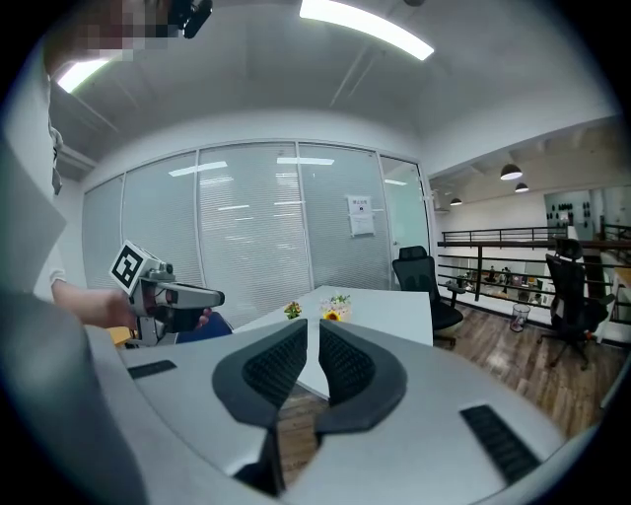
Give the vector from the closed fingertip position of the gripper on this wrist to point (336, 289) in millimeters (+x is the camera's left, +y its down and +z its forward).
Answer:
(-235, 332, 1330)

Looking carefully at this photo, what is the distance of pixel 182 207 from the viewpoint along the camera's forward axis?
1.235 meters

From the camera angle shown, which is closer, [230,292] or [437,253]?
[230,292]

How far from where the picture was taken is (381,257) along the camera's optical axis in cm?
186.0

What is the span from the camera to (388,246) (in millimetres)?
1895

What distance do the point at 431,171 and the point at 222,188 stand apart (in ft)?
10.334

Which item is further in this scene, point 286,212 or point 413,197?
point 413,197

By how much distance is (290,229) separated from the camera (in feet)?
5.008

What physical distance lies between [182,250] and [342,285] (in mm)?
1798

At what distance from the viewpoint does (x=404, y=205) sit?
2.029 m

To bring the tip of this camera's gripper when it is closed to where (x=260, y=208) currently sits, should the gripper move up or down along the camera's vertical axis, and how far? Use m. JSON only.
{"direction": "up", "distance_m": 0.481}

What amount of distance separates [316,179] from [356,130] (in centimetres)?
108.1

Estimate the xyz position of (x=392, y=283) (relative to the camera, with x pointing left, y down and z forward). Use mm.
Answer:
(-1115, 465, 1931)

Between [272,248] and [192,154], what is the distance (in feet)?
4.732

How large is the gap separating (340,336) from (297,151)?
187.7 centimetres

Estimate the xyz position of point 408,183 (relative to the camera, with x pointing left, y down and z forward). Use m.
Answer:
(-1.545, -1.085, 2.071)

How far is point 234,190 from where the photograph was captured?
1372mm

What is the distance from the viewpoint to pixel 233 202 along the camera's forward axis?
4.505 feet

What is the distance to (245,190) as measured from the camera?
140.2 cm

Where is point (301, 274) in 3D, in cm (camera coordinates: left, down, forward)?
(13.2, 25.6, 156.6)

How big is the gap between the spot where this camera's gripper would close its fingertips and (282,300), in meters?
1.519

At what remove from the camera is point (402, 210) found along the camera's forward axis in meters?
2.013

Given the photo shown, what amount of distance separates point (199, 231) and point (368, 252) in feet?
6.293

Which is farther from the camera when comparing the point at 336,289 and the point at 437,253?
the point at 437,253

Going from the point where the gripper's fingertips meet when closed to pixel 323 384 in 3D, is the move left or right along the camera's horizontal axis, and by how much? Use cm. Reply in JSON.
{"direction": "right", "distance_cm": 4.3}
